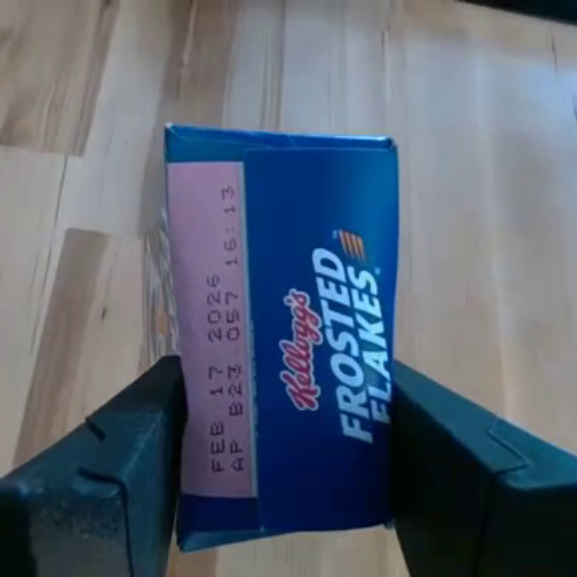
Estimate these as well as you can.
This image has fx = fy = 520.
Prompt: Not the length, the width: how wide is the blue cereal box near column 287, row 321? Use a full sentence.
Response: The blue cereal box near column 287, row 321 measures 3.6 cm across.

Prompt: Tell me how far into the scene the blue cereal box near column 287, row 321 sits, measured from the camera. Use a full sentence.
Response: The z-distance from the camera to the blue cereal box near column 287, row 321 is 8.6 cm.

